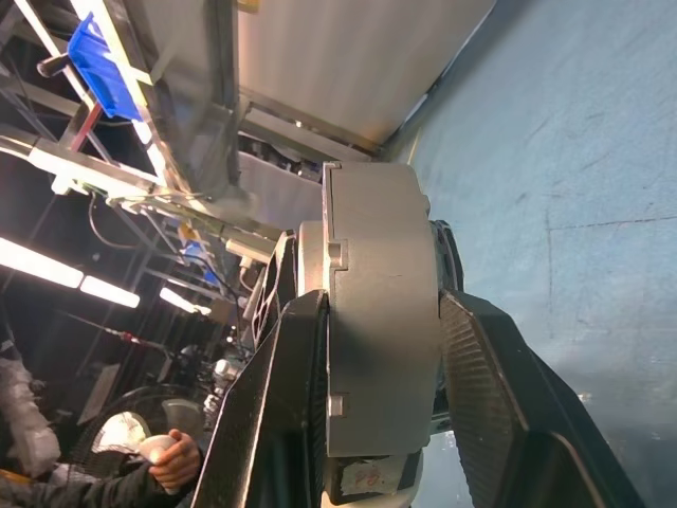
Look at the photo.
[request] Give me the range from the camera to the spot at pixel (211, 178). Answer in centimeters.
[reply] Roughly 102.2 centimeters from the viewpoint.
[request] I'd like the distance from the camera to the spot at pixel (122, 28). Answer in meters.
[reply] Roughly 0.441 meters.
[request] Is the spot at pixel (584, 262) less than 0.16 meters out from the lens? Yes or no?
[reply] no
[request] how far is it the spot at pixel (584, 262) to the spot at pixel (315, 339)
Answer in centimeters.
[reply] It's about 21.1 centimeters.
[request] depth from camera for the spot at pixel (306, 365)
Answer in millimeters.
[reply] The camera is 71 millimeters from the spot at pixel (306, 365).
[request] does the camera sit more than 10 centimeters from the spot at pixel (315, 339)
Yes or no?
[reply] no
